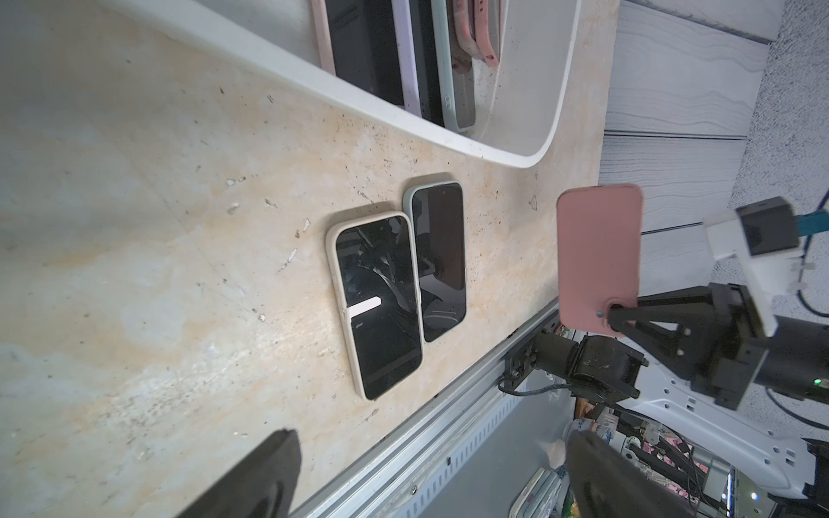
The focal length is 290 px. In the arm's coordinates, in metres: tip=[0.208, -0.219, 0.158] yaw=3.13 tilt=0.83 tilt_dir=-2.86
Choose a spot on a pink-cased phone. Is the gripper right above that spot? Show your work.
Pink-cased phone: pixel (464, 29)
Where the gripper would land: (267, 316)
Gap right in the picture ~ 0.143 m
Gap up in the picture ~ 0.182 m
Picture right, in the arm's axes = (cos(yaw), sin(yaw)) = (cos(3.13), sin(3.13)) = (-1.000, 0.012)
Picture up, in the arm's axes = (-sin(yaw), cos(yaw)) = (-0.012, -1.000)
Move = gap right * picture right + gap up * picture up = 0.143 * (-1.000, 0.012) + 0.182 * (-0.012, -1.000) = (-0.145, -0.180) m
Goal = tip + move = (0.208, -0.219) + (-0.145, -0.180) = (0.063, -0.399) m
Length of the move = sqrt((-0.145)**2 + (-0.180)**2) = 0.231 m
Lined up (within 0.02 m)? 0.231 >= 0.02, so no
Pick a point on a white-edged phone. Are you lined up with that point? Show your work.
White-edged phone: pixel (369, 245)
Where the gripper would land: (267, 316)
Gap right in the picture ~ 0.075 m
Gap up in the picture ~ 0.036 m
Picture right, in the arm's axes = (cos(yaw), sin(yaw)) = (cos(3.13), sin(3.13)) = (-1.000, 0.012)
Picture up, in the arm's axes = (-sin(yaw), cos(yaw)) = (-0.012, -1.000)
Move = gap right * picture right + gap up * picture up = 0.075 * (-1.000, 0.012) + 0.036 * (-0.012, -1.000) = (-0.075, -0.035) m
Goal = tip + move = (0.208, -0.219) + (-0.075, -0.035) = (0.133, -0.254) m
Length of the move = sqrt((-0.075)**2 + (-0.035)**2) = 0.083 m
Lined up (within 0.02 m)? 0.083 >= 0.02, so no
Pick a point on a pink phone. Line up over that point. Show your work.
Pink phone: pixel (597, 213)
Where the gripper would land: (267, 316)
Gap right in the picture ~ 0.259 m
Gap up in the picture ~ 0.055 m
Picture right, in the arm's axes = (cos(yaw), sin(yaw)) = (cos(3.13), sin(3.13)) = (-1.000, 0.012)
Picture up, in the arm's axes = (-sin(yaw), cos(yaw)) = (-0.012, -1.000)
Move = gap right * picture right + gap up * picture up = 0.259 * (-1.000, 0.012) + 0.055 * (-0.012, -1.000) = (-0.260, -0.052) m
Goal = tip + move = (0.208, -0.219) + (-0.260, -0.052) = (-0.052, -0.271) m
Length of the move = sqrt((-0.260)**2 + (-0.052)**2) = 0.265 m
Lined up already (within 0.02 m)? 0.265 >= 0.02, so no
